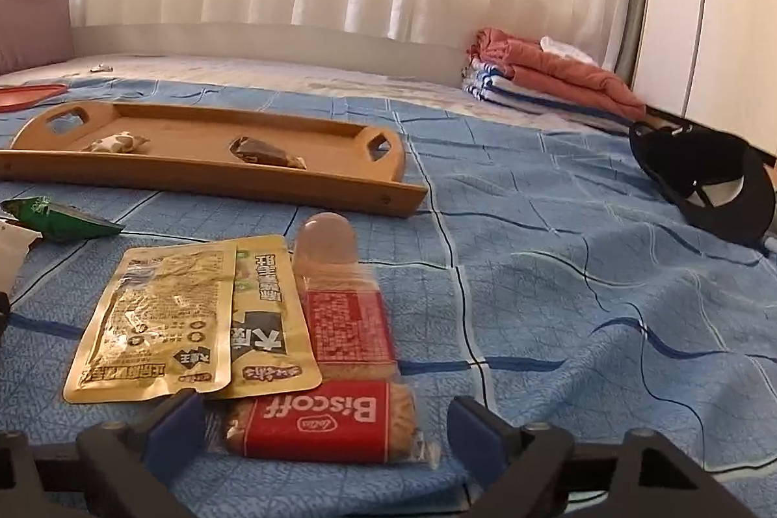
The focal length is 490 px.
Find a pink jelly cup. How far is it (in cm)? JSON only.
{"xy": [328, 243], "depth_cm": 24.9}
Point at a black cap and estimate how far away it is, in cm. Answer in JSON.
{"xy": [708, 181], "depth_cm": 60.8}
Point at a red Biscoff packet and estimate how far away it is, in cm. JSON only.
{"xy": [321, 422], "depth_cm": 15.5}
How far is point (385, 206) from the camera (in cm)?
36.6
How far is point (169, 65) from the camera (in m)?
1.301
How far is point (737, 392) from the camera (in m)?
0.179
